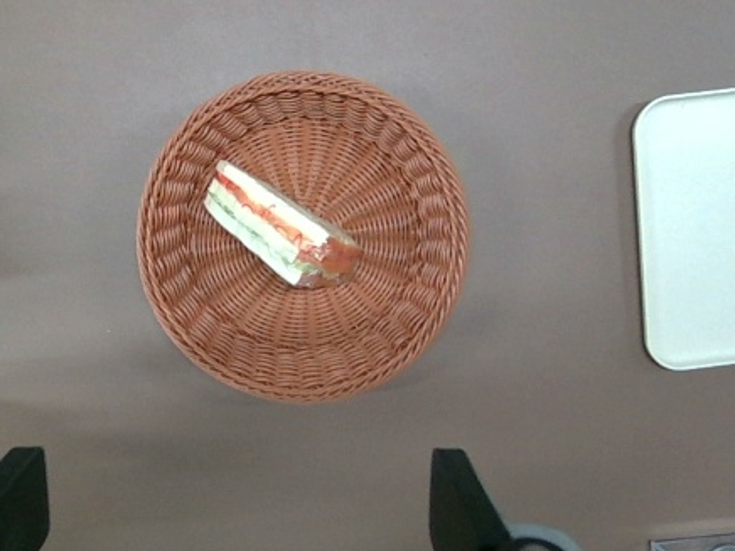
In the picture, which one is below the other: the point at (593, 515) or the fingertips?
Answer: the point at (593, 515)
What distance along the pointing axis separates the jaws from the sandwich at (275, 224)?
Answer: about 36.7 cm
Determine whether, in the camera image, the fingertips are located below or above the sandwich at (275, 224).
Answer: below
